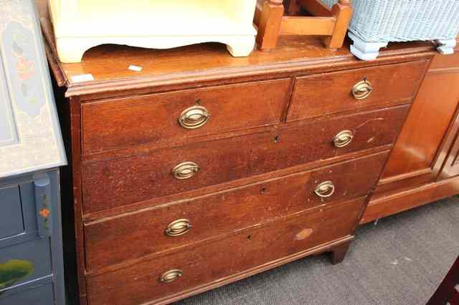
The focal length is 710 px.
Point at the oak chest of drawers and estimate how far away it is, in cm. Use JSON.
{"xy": [223, 158], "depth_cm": 203.0}
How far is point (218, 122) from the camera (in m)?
1.94
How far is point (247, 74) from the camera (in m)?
1.89
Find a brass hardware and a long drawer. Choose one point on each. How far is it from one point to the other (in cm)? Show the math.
Brass hardware: at (193, 117), depth ≈ 188.0 cm
Long drawer: at (232, 157), depth ≈ 204.7 cm
Difference across the image ≈ 14.8 cm
Depth difference = 204.7 − 188.0 = 16.7 cm
Total distance = √(difference across the image² + depth difference²) = √(14.8² + 16.7²) = 22.3 cm
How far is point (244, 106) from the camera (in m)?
1.95
